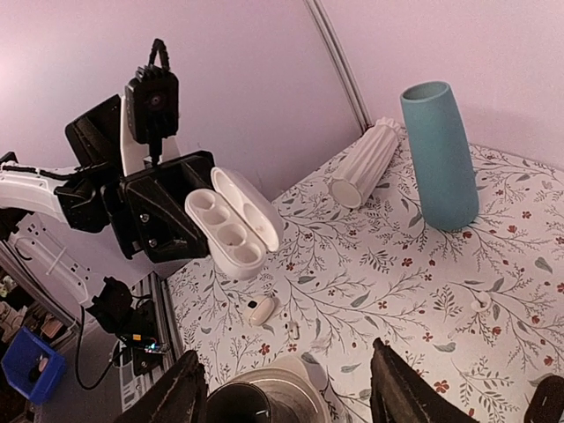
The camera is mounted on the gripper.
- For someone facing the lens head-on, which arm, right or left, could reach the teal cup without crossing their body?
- Left.
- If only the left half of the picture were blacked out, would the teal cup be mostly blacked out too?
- No.
